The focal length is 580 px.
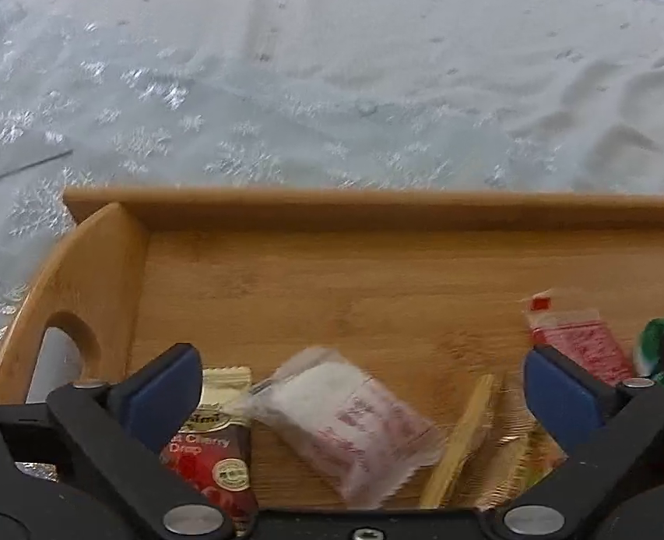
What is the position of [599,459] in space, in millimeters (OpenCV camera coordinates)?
(37, 27, 72)

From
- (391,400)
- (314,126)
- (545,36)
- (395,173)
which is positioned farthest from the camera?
(545,36)

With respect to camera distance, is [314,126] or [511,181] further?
[314,126]

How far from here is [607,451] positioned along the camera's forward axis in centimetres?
7.4

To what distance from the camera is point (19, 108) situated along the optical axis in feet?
1.116

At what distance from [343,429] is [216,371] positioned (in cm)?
5.7

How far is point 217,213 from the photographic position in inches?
10.00

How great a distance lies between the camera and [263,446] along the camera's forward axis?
7.09 inches

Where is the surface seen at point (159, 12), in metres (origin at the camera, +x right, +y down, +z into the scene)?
(-0.173, -0.248, 0.514)

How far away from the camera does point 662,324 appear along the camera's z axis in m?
0.203

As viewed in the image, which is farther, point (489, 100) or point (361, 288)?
point (489, 100)

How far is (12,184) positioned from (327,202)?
0.564 ft

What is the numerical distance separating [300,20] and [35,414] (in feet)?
1.634

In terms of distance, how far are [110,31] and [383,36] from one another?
0.822 ft

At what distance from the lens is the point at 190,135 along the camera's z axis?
12.96 inches

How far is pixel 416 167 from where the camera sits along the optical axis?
322mm

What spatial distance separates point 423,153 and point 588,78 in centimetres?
23.6

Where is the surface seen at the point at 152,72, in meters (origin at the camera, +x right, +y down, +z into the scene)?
(-0.129, -0.136, 0.382)

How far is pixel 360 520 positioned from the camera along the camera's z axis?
0.064m

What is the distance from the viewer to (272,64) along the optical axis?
1.383ft

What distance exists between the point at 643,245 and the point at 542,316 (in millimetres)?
97

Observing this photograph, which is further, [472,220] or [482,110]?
[482,110]

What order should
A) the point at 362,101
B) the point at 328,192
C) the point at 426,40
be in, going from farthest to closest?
1. the point at 426,40
2. the point at 362,101
3. the point at 328,192
